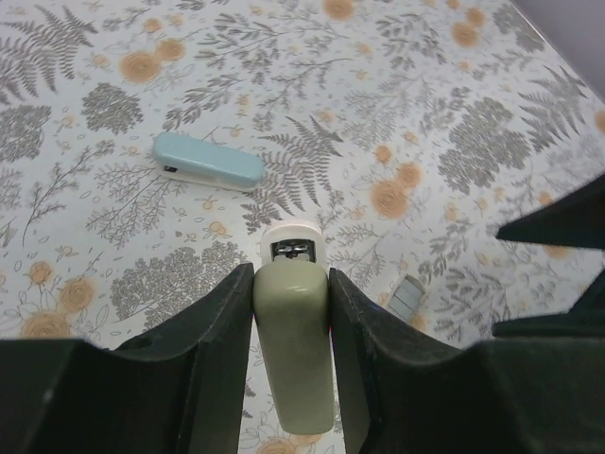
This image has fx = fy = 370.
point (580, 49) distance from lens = 54.7 cm
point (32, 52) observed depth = 38.8 cm
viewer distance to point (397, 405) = 5.7 cm
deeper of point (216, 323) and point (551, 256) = point (551, 256)
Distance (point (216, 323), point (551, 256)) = 48.7 cm
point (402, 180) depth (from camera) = 43.2 cm
